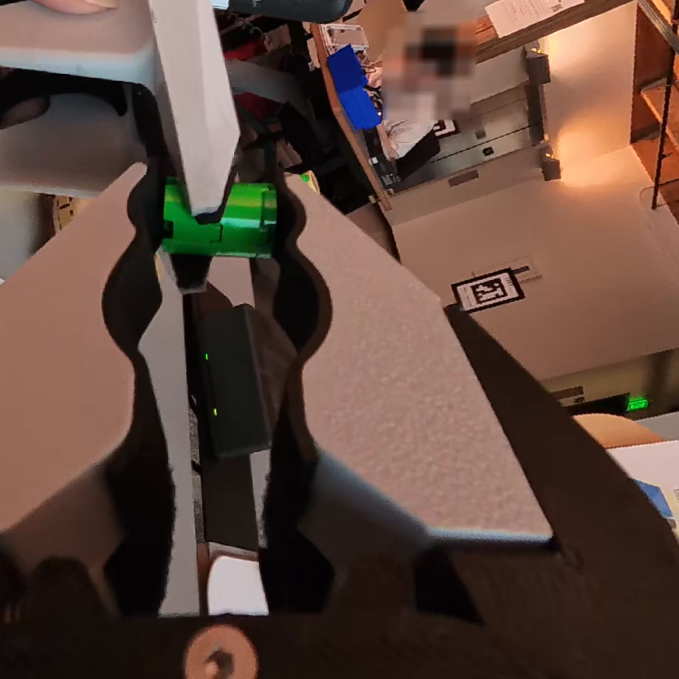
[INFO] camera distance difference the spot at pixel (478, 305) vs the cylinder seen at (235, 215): 3325 millimeters
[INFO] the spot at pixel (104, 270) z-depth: 94 millimeters
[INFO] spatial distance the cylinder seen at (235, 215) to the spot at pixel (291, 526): 401 millimeters
